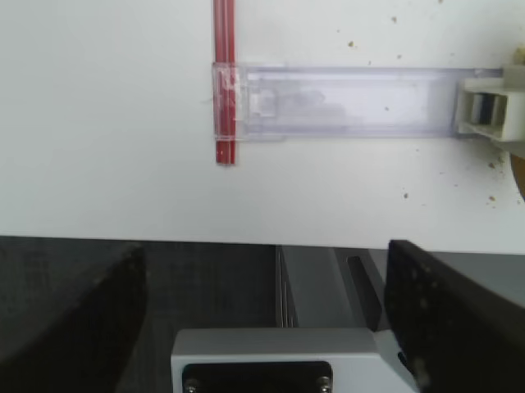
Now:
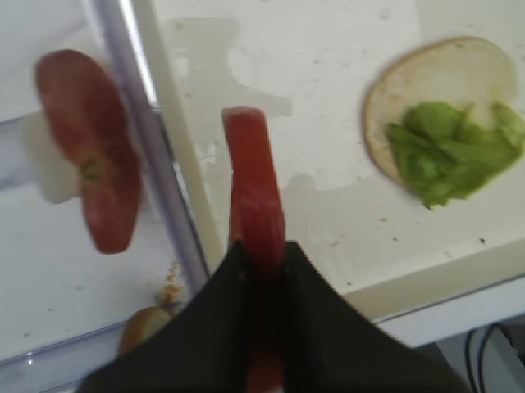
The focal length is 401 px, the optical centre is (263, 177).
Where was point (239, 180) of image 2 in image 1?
moved
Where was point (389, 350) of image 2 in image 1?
on the gripper
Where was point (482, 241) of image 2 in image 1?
out of view
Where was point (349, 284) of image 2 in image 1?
out of view
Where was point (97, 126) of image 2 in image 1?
out of view
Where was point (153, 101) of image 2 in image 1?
out of view
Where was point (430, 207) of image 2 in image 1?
out of view
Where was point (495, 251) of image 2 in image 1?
out of view
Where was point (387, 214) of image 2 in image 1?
out of view
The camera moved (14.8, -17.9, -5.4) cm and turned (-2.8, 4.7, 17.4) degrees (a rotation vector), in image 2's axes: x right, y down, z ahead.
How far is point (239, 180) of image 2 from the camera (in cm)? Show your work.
In image 1: it moved, so can't triangulate
Depth: about 10.5 cm
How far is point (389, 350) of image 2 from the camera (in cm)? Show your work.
In image 1: it moves with the camera, so can't triangulate
Depth: about 6.3 cm
